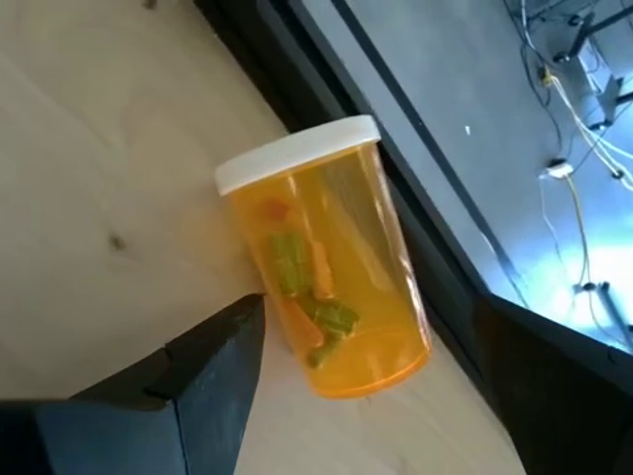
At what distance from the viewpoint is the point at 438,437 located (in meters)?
0.182

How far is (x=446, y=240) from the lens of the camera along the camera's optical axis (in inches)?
6.58

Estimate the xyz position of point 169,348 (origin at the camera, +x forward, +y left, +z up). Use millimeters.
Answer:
(74, 25, -19)

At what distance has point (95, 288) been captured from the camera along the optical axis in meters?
0.104

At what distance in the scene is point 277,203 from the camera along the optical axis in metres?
0.110

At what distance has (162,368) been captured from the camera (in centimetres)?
6.7

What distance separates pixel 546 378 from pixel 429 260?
0.319 ft

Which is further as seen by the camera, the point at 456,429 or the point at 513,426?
the point at 456,429

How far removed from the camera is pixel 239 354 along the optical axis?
8.4 centimetres

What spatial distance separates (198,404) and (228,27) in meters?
0.115

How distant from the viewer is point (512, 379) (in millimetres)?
80

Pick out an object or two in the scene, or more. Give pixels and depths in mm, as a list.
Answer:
- orange medicine bottle (327, 265): 112 mm

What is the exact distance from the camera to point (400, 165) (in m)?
0.156

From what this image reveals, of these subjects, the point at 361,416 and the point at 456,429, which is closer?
the point at 361,416

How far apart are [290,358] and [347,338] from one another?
3.3cm

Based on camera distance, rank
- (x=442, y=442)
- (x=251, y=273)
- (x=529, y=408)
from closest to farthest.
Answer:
(x=529, y=408) < (x=251, y=273) < (x=442, y=442)

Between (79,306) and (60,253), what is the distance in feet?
0.043

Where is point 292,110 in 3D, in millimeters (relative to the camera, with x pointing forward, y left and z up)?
(146, 8, 43)
